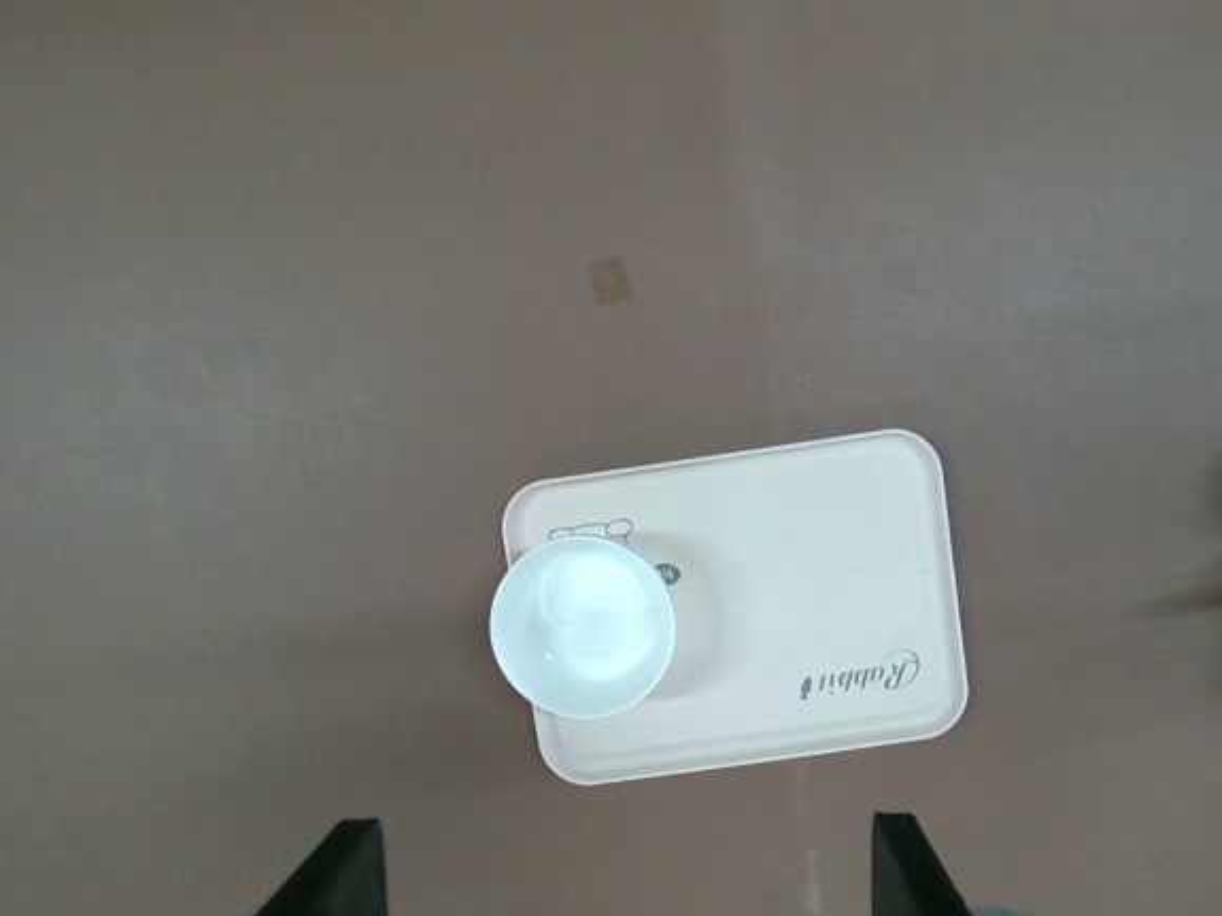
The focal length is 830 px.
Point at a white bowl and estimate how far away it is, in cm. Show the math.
Position in the image: (581, 617)
Edge pixels: (491, 626), (674, 626)
Apparent size = 674 − 491 = 183 px
Physical size ≈ 11.8 cm
Depth = focal length × physical size / apparent size = 830 × 11.8 / 183 = 53.5 cm
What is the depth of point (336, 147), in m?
0.556
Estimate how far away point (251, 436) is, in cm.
57.6
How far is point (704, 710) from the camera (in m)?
0.586
